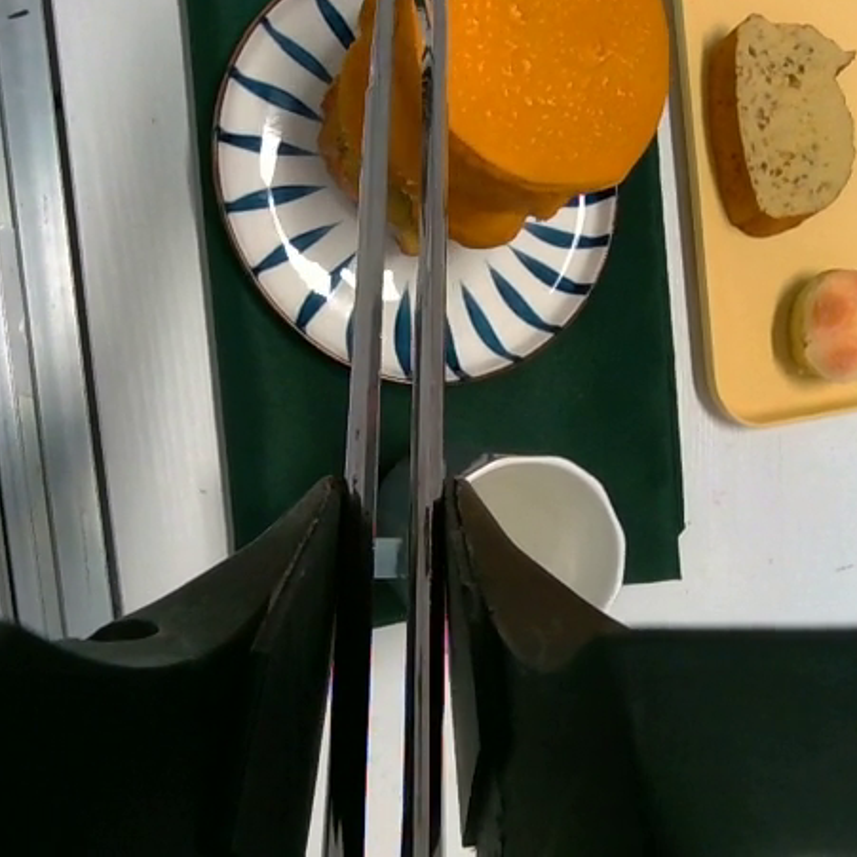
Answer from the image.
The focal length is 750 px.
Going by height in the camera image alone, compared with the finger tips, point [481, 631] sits lower.
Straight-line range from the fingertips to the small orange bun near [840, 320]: 0.374 m.
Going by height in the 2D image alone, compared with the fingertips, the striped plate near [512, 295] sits higher.
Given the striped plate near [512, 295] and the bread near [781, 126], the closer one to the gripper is the striped plate.
